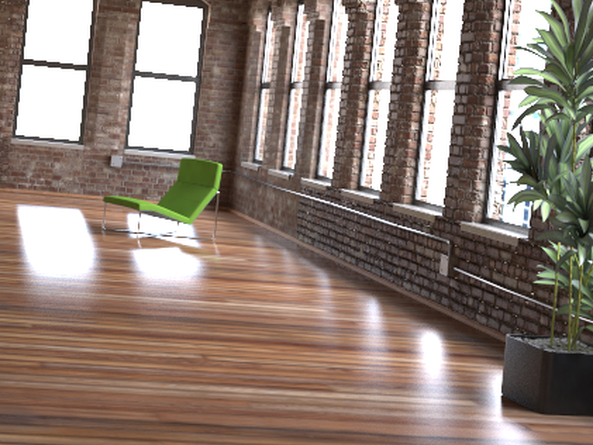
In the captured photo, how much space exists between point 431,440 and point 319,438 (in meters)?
0.52

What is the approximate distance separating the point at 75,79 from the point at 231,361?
10.3m

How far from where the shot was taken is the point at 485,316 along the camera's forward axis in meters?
8.68

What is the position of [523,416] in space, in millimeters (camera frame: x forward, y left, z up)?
(6168, -1077, -916)

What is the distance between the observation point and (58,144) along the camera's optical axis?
16110 millimetres

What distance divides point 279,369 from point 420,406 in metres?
0.83

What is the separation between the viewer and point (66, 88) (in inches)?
639

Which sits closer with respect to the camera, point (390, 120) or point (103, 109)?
point (390, 120)

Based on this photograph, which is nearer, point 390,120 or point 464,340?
point 464,340

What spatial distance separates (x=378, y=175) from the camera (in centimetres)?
1152

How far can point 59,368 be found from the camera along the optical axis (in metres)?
6.02

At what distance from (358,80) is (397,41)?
1.23 meters

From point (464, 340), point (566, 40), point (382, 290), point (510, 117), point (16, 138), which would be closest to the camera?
point (566, 40)

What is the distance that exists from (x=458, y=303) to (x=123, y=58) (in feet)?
27.3

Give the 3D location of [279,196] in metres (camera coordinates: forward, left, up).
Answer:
(14.27, 0.20, 0.30)

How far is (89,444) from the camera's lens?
4778 mm

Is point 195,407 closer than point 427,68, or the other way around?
point 195,407

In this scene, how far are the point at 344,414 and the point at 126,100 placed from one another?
11.1 meters

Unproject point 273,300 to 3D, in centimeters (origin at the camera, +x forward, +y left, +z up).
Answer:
(900, 17, -55)

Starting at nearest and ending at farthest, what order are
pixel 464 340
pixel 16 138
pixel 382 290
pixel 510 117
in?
pixel 464 340 < pixel 510 117 < pixel 382 290 < pixel 16 138

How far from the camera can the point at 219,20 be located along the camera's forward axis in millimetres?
16453

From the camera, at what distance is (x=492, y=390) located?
21.9ft

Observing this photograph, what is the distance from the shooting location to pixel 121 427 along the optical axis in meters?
5.08
